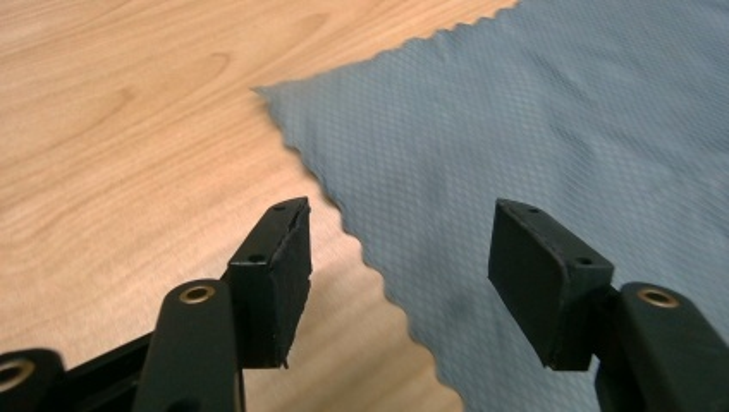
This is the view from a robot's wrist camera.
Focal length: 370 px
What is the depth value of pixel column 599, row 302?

2.7 in

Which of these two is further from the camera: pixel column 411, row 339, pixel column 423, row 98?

pixel column 423, row 98

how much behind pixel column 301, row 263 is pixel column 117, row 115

2.2 in

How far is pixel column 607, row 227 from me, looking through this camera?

5.1 in

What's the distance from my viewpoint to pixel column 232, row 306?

2.6 in

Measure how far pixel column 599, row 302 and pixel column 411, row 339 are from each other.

2.2 in

